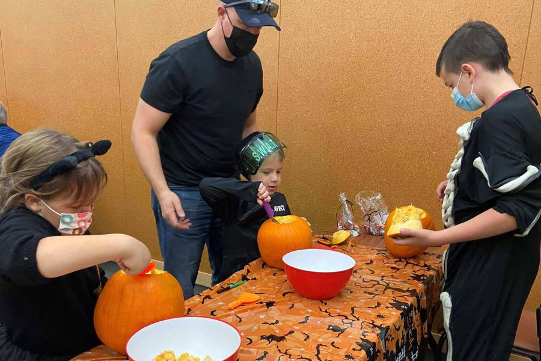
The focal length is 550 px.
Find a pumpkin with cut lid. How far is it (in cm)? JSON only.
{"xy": [136, 304], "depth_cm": 152.3}
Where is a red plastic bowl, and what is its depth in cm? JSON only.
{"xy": [318, 272], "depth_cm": 174.5}
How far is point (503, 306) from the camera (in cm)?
189.9
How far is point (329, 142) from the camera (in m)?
3.202
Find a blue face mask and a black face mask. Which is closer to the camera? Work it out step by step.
Blue face mask: at (466, 101), depth ≈ 195.8 cm
Black face mask: at (240, 41), depth ≈ 223.3 cm
Compare the depths: 195.8 < 223.3
Closer to the camera: blue face mask
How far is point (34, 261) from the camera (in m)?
1.393
